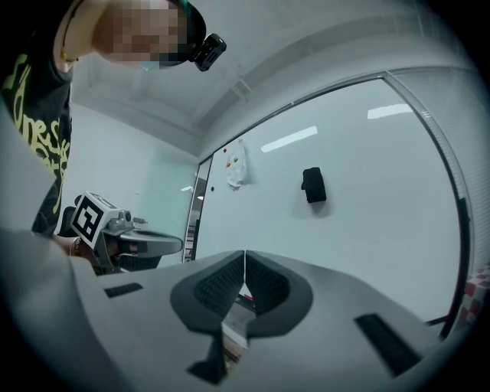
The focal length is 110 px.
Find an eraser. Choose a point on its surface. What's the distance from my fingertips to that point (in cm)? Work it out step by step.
Where the fingertips would meet: pixel (238, 247), depth: about 10.7 cm
Eraser: pixel (312, 185), depth: about 32.0 cm
Ahead = object depth - fingertip depth = 32.0 - 10.7 = 21.3 cm
Right of the fingertips: about 21.2 cm
Down from the fingertips: about -7.5 cm
Total distance = sqrt(ahead^2 + right^2 + down^2) = sqrt(21.3^2 + 21.2^2 + (-7.5)^2) = 31.0 cm
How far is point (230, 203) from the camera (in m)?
0.589
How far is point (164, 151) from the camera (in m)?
1.739
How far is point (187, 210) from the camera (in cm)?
185.5
